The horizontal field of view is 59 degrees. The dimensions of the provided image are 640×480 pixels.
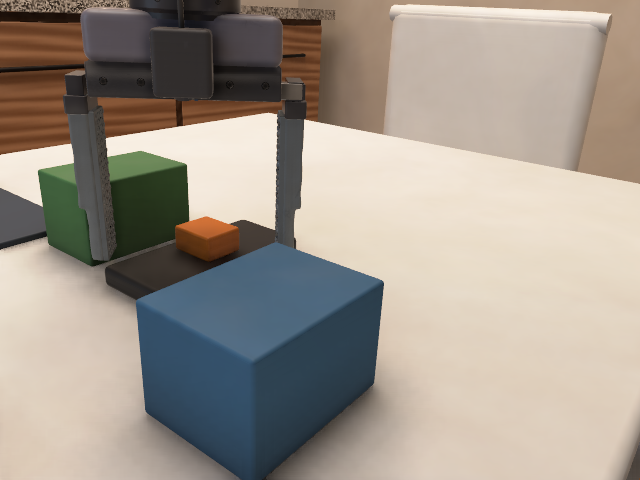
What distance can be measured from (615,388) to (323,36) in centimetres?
323.6

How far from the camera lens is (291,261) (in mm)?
282

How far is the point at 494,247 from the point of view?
471 mm

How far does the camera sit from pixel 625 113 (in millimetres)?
2439

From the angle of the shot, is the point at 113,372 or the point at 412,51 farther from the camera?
the point at 412,51

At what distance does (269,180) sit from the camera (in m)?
0.621

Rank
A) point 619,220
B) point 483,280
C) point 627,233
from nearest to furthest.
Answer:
point 483,280 < point 627,233 < point 619,220

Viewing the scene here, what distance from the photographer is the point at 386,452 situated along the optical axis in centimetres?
24.6

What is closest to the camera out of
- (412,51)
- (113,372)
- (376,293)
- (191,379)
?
(191,379)

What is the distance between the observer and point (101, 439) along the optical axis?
0.245m

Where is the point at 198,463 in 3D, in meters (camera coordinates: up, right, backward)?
(-0.093, -0.051, -0.235)

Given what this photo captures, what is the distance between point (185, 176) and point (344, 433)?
0.859ft

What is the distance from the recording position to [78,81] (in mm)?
330

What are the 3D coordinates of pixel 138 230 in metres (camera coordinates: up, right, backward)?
(0.007, -0.136, -0.423)

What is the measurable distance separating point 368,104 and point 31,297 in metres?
3.005

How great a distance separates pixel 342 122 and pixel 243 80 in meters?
3.094

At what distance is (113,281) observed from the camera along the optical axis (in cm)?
36.6

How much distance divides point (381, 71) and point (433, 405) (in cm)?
301.7

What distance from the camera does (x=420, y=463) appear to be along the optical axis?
0.790 ft

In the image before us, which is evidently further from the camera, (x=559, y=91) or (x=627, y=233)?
(x=559, y=91)

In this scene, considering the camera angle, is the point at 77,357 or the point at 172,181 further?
the point at 172,181

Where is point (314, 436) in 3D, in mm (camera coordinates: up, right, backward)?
(-88, -2, -253)

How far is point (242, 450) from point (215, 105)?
7.967ft
